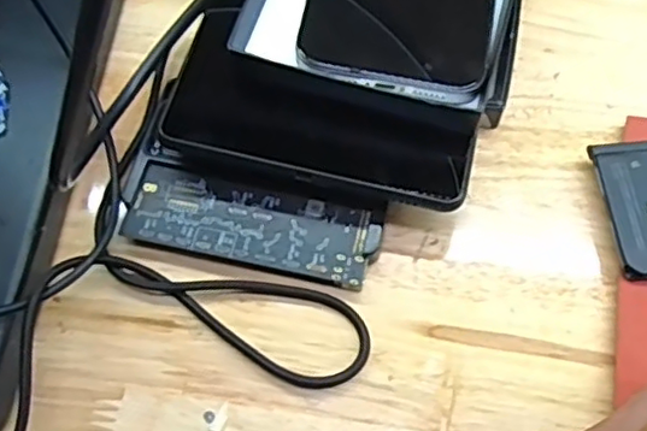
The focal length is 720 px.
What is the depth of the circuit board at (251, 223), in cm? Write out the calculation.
Edge pixels: (131, 195), (376, 256)
Real span ≈ 10.2 cm
Span in pixels = √((376 − 131)² + (256 − 195)²) = 252 px
Distance = focal length × real span ÷ span in pixels = 720 × 10.2 ÷ 252 = 29.1 cm
